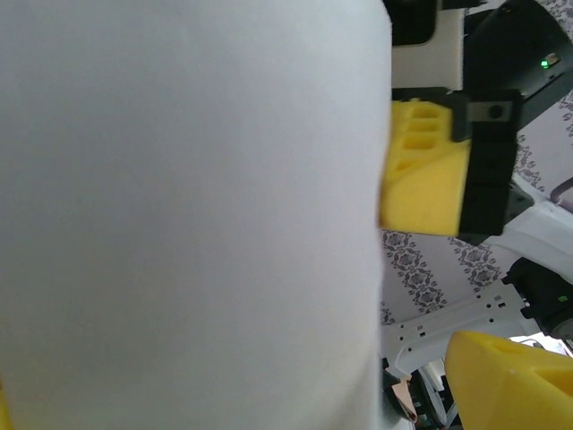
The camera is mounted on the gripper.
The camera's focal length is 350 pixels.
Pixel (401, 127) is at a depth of 5 inches.
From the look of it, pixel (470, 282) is 32 inches from the camera.
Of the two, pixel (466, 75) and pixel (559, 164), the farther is pixel (559, 164).
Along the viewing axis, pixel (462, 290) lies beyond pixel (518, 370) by 30 inches.
